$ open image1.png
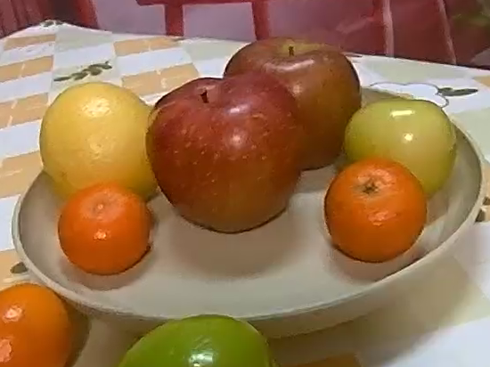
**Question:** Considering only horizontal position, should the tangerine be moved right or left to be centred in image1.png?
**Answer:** left

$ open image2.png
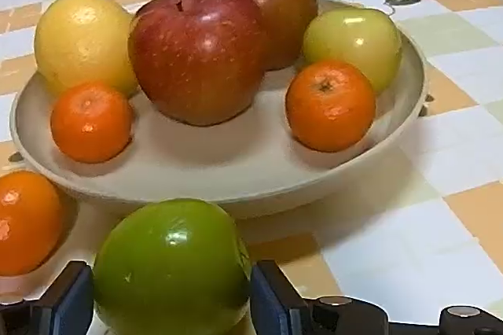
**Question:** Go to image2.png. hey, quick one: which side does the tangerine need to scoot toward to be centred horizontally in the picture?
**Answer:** left

